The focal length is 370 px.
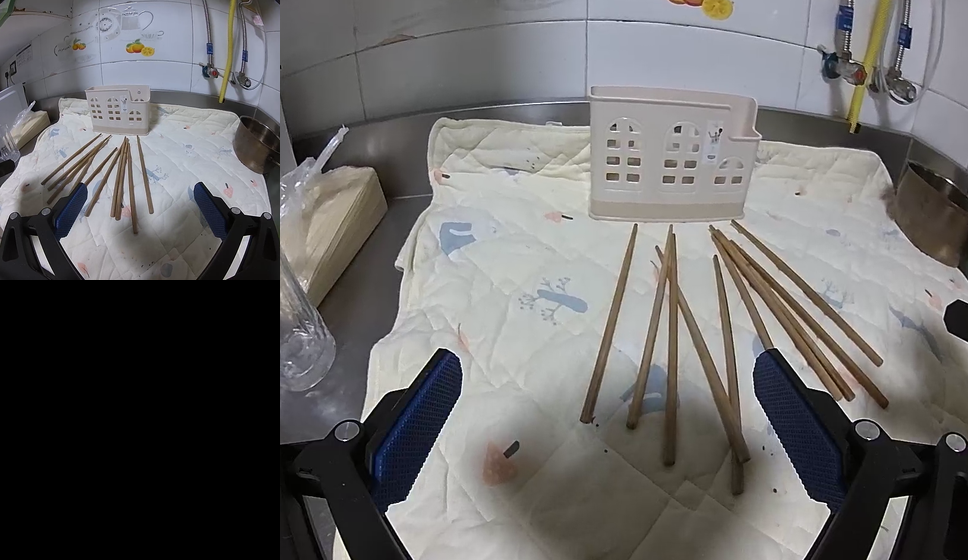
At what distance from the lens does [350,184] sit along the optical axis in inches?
14.09

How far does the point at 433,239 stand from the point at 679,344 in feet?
0.875

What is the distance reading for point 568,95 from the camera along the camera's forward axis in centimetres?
44.0

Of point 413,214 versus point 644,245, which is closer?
point 644,245

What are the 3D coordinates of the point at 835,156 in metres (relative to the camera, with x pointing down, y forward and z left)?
(-0.196, 0.513, -0.356)

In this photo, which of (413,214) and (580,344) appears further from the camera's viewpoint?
(413,214)

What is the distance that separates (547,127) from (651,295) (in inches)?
9.93

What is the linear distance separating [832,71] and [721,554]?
0.618 m

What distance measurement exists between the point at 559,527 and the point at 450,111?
0.463 metres

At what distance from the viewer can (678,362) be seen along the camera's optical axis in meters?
0.271

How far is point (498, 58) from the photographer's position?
1.281ft

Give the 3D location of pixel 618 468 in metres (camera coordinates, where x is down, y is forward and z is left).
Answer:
(0.116, 0.205, 0.002)

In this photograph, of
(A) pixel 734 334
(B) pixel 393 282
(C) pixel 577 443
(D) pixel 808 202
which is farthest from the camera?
(D) pixel 808 202

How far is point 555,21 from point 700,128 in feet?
0.779

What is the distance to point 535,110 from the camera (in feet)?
1.375

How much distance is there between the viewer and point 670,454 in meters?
0.211

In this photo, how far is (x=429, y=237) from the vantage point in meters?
0.345

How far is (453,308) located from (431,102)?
0.312 meters

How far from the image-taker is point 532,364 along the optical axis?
260 millimetres

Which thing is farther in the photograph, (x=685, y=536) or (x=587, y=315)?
(x=587, y=315)

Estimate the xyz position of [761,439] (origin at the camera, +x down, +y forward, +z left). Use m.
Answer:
(0.109, 0.220, -0.094)

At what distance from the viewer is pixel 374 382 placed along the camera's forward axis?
22.2 cm

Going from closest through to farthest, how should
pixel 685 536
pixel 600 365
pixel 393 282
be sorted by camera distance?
pixel 685 536
pixel 600 365
pixel 393 282
